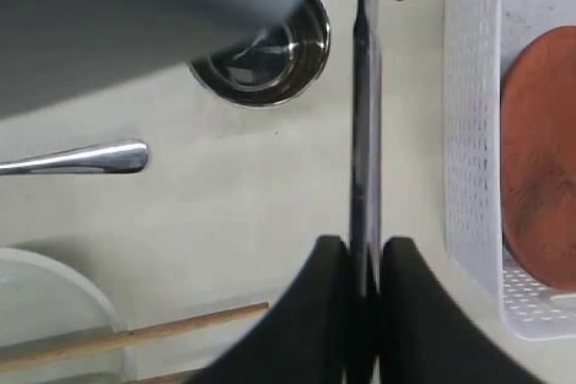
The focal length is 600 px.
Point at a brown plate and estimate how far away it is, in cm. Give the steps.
Location: (572, 123)
Edges: (574, 27), (574, 288)
Size in the image = 288 - 27 = 261 px
Actual size ≈ 14.7 cm
Depth = focal length × actual size / size in the image = 600 × 14.7 / 261 = 33.8 cm
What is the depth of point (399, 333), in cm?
8.1
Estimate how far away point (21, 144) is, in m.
0.323
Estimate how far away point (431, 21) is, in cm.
36.8
